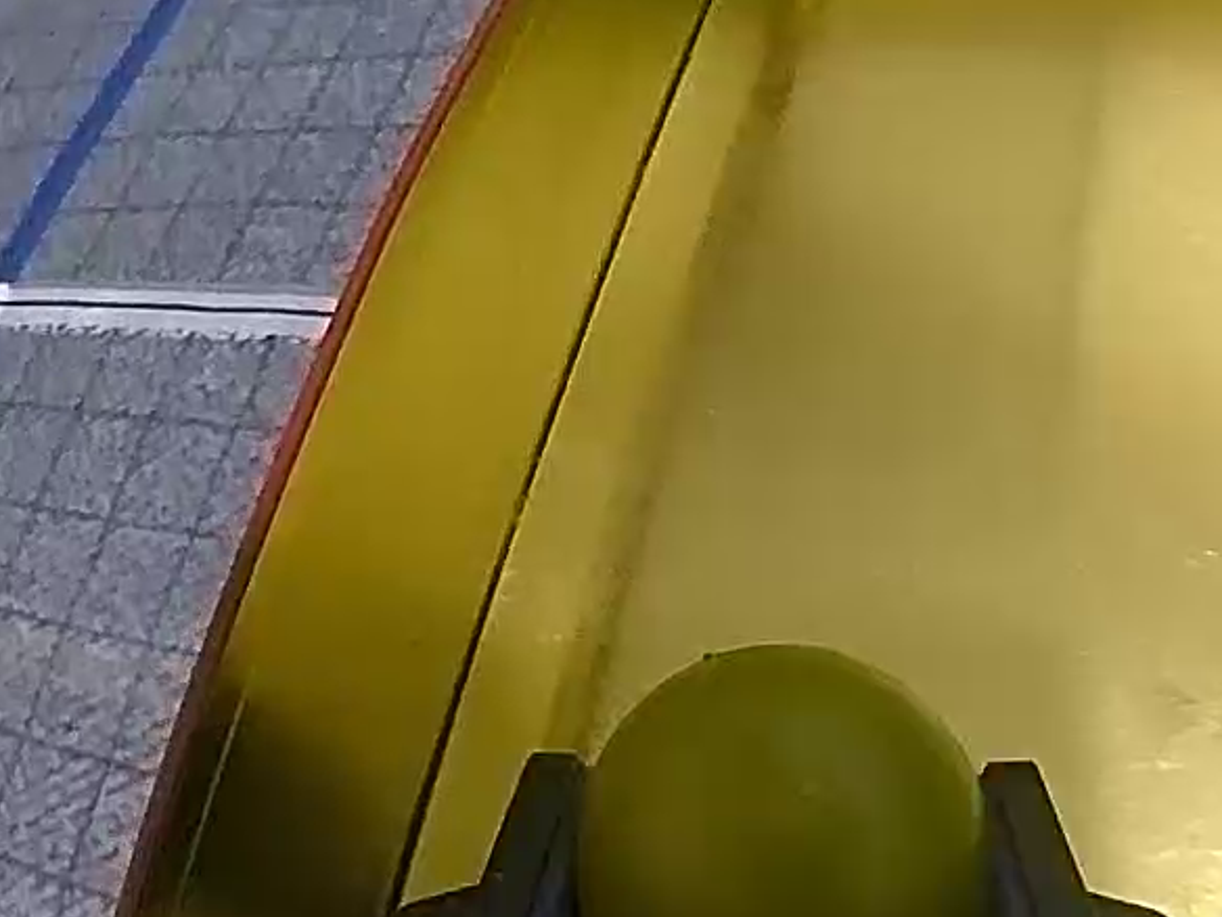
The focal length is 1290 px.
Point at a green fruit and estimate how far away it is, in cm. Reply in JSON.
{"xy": [775, 878], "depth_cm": 9.7}
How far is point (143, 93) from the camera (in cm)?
21.8
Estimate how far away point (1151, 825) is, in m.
0.128
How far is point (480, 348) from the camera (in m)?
0.138
